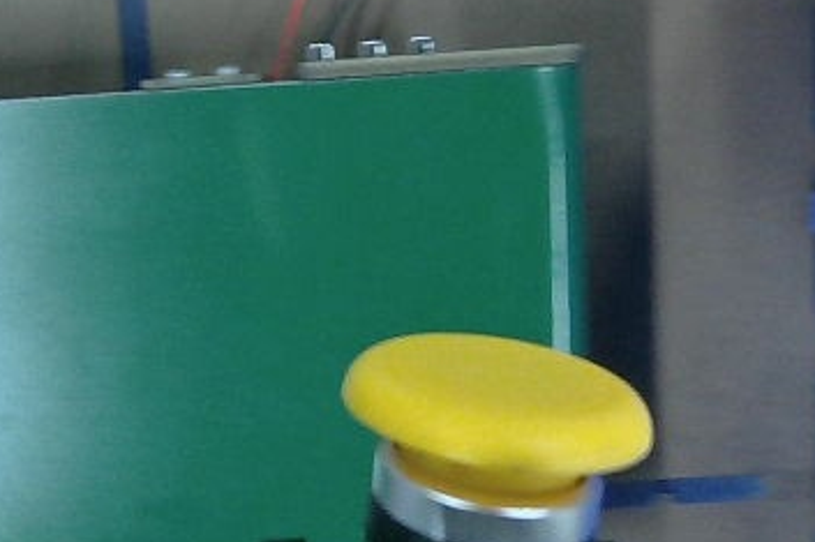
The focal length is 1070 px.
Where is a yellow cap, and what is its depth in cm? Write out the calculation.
Position in the image: (495, 418)
Opposite edges: (361, 419), (649, 419)
Span in pixels = 649 − 361 = 288 px
Real span ≈ 4.0 cm
Distance from the camera = focal length × real span ÷ span in pixels = 1070 × 4.0 ÷ 288 = 14.9 cm
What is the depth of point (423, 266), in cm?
31.2
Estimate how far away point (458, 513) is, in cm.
13.8
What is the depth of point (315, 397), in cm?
31.6
